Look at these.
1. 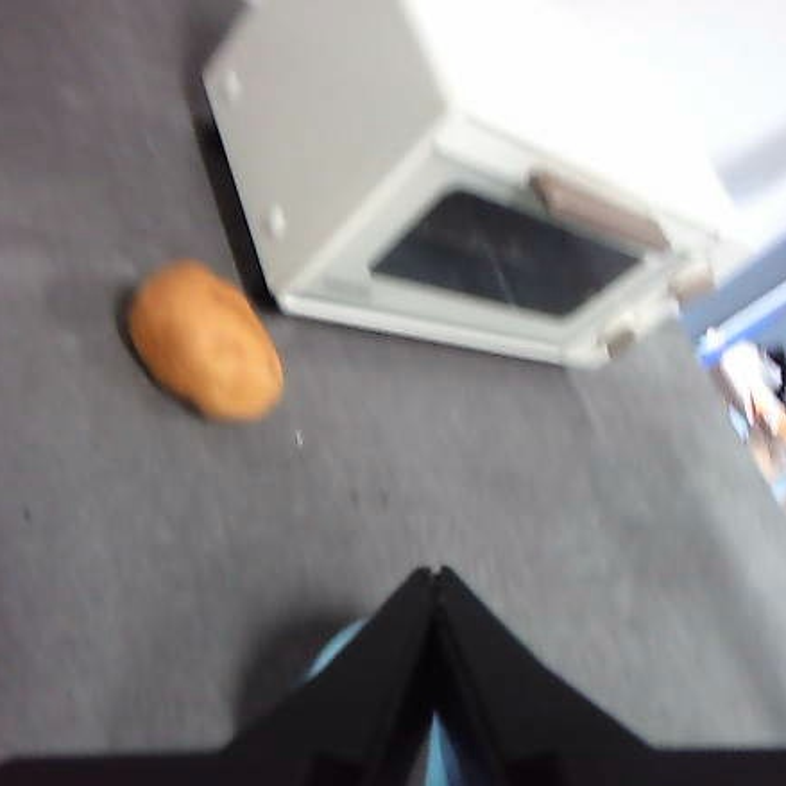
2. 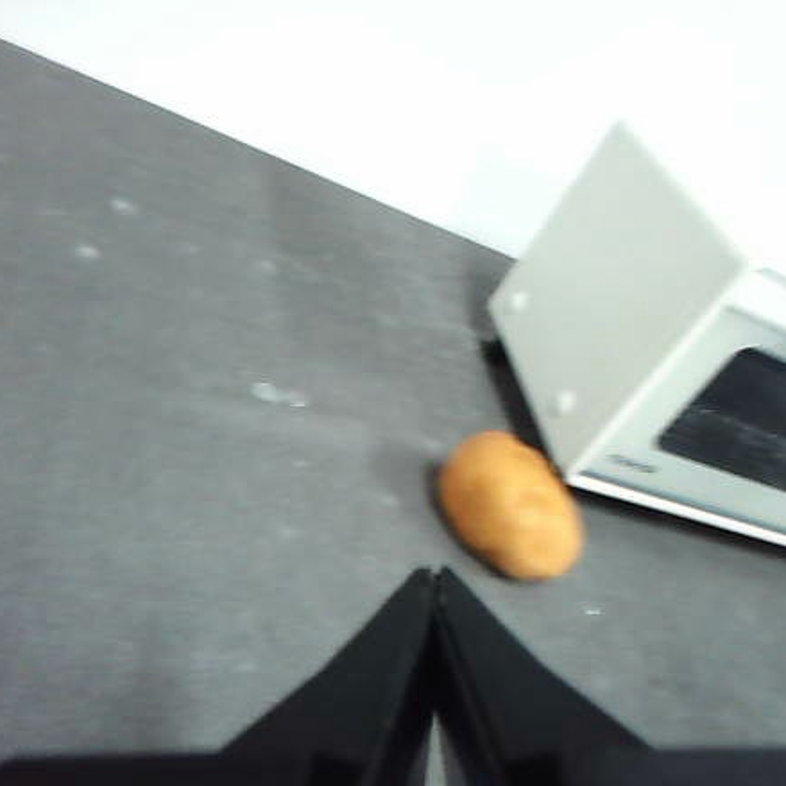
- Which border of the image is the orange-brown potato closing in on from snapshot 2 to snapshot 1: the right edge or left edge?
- Left edge.
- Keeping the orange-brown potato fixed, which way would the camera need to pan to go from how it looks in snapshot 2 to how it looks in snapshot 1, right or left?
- Right.
